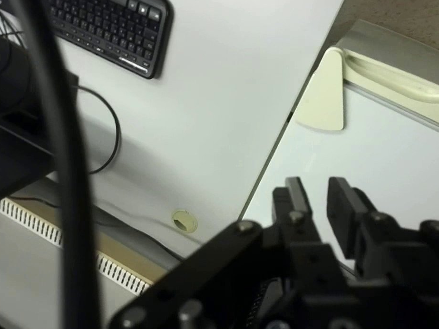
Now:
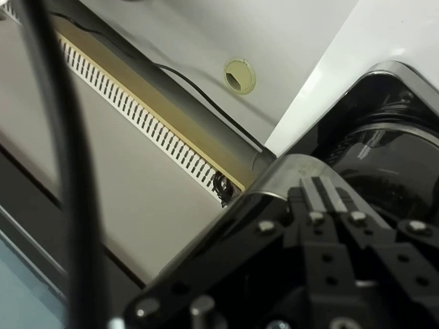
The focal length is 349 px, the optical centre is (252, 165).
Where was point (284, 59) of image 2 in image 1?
[217, 208]
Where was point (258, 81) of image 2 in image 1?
[199, 223]
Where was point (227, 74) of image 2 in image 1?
[175, 220]
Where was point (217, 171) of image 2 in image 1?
hidden
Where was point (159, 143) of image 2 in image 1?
[129, 287]
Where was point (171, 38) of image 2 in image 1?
[126, 198]
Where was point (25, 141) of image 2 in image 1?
[22, 319]
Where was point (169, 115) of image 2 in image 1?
[135, 263]
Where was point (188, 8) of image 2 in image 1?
[138, 178]
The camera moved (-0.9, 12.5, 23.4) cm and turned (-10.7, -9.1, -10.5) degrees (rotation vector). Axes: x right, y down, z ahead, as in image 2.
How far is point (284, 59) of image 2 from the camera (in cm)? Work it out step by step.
Same point in image 1: (217, 208)
Lens distortion: small
Corrected for the turn = (217, 208) rotated by (10.7, 9.1, 10.5) degrees = (271, 141)
Disparity in y = 141 − 59 = 82 px
Pixels from centre = 141 − 165 = -24 px
Depth = (focal length × move down − pixels from centre × move ahead) ÷ disparity = (349 × 12.5 − (-24) × 23.4) ÷ 82 = (4362.5 − (-561.6)) ÷ 82 = 4924.1 ÷ 82 = 60.1 cm
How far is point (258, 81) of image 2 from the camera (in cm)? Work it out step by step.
Same point in image 1: (199, 223)
Lens distortion: small
Corrected for the turn = (199, 223) rotated by (10.7, 9.1, 10.5) degrees = (251, 152)
Disparity in y = 152 − 81 = 71 px
Pixels from centre = 152 − 165 = -13 px
Depth = (focal length × move down − pixels from centre × move ahead) ÷ disparity = (349 × 12.5 − (-13) × 23.4) ÷ 71 = (4362.5 − (-304.2)) ÷ 71 = 4666.7 ÷ 71 = 65.7 cm
